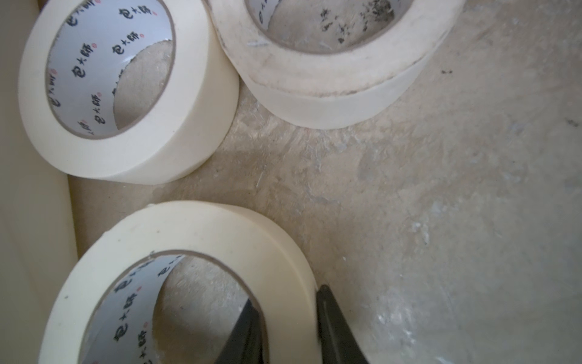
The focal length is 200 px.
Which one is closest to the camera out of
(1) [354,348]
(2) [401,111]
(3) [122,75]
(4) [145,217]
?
(1) [354,348]

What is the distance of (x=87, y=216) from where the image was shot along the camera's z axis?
13.9 cm

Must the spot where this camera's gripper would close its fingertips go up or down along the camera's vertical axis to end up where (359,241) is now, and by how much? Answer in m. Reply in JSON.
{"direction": "up", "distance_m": 0.020}

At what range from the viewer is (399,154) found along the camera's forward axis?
114 millimetres

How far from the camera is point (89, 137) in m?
0.104

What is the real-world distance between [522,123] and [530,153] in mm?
15

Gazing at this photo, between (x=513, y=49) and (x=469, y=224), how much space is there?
3.62 inches

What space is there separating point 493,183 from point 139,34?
0.231m

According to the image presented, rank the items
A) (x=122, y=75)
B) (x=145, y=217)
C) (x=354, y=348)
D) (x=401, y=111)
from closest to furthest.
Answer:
(x=354, y=348)
(x=145, y=217)
(x=401, y=111)
(x=122, y=75)

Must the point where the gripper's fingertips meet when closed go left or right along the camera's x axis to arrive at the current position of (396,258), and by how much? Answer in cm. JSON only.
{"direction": "right", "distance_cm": 5.6}

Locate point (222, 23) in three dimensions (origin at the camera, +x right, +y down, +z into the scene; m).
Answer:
(-0.033, -0.071, 0.099)

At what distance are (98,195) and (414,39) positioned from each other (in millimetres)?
201

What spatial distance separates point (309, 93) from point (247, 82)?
3.4cm

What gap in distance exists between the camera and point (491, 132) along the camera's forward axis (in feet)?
0.353

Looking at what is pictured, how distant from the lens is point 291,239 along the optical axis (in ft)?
0.380

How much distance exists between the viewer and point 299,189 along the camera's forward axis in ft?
0.395

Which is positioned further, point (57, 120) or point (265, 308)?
point (57, 120)

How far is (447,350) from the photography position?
0.101 metres

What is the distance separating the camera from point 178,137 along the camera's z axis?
100 mm

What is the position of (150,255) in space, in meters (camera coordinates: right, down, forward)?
(-0.059, 0.029, 0.087)

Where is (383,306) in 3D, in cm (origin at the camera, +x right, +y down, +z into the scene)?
(4.9, 6.1, 10.7)

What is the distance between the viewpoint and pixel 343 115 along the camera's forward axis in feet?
0.339

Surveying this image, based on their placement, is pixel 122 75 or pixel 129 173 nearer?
pixel 129 173

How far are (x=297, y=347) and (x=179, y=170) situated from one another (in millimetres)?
103

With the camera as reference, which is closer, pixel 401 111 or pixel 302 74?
pixel 302 74

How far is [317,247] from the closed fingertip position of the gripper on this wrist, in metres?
0.030

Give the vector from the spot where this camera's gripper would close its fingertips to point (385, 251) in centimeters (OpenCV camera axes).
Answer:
(5.1, -1.6, 1.4)
